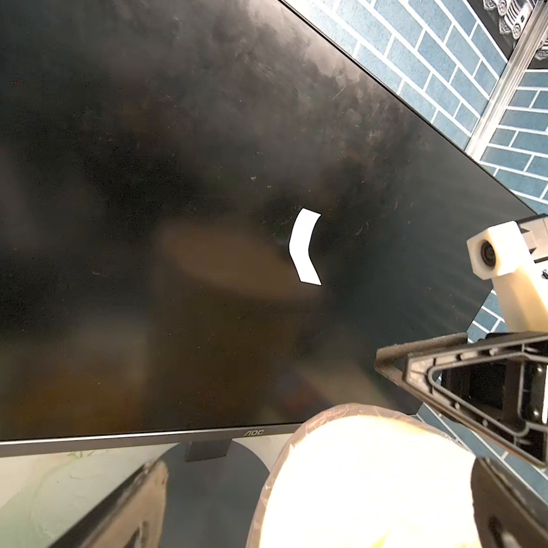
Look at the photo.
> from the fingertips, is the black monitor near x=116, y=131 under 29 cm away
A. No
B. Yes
B.
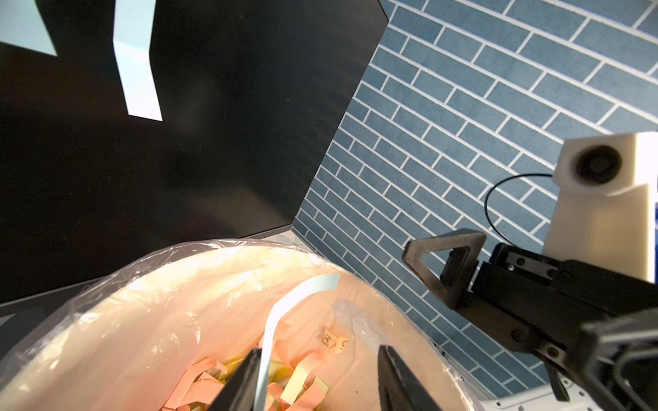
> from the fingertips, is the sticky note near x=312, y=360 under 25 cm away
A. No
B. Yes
B.
